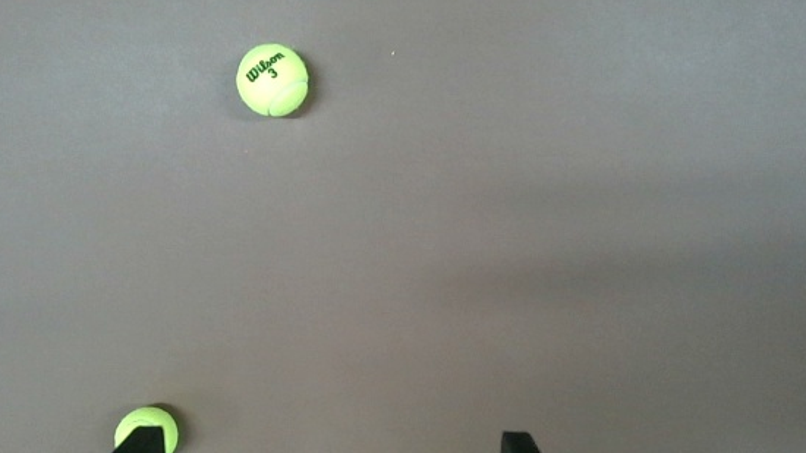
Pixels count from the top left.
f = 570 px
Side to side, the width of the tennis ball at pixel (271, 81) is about 6.8 cm.
